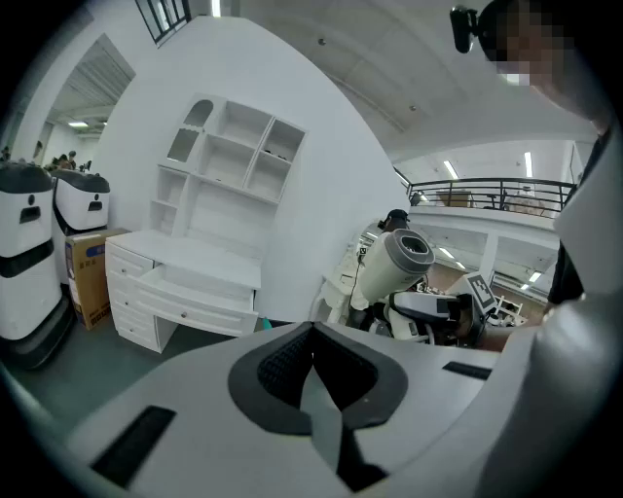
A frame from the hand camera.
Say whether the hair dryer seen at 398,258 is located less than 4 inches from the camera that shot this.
no

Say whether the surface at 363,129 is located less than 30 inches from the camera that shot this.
no

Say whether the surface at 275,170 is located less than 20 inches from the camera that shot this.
no

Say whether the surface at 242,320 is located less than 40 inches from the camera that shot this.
yes

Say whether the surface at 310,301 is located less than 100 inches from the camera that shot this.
yes

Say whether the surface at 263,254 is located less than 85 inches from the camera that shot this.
yes

